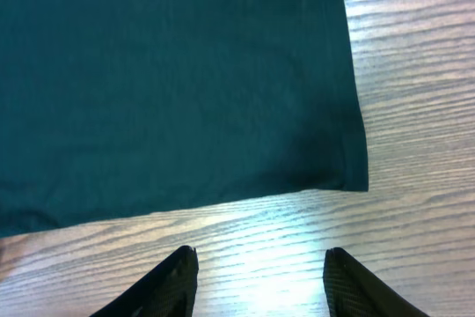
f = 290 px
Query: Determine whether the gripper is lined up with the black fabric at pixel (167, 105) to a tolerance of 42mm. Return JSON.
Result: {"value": false}
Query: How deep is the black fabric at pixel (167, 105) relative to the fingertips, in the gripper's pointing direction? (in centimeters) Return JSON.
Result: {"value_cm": 18.1}
